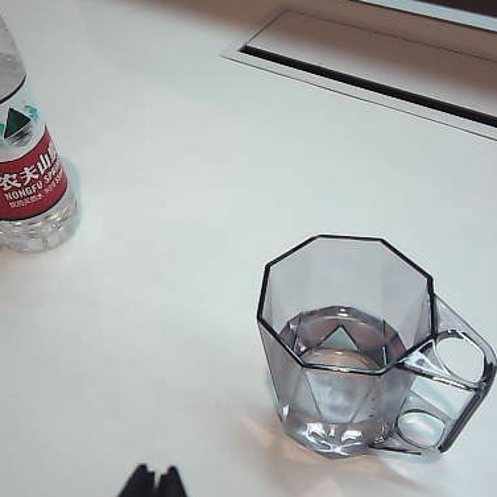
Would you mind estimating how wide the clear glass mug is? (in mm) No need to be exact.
Roughly 96 millimeters.
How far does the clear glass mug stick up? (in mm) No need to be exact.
Roughly 100 millimeters.
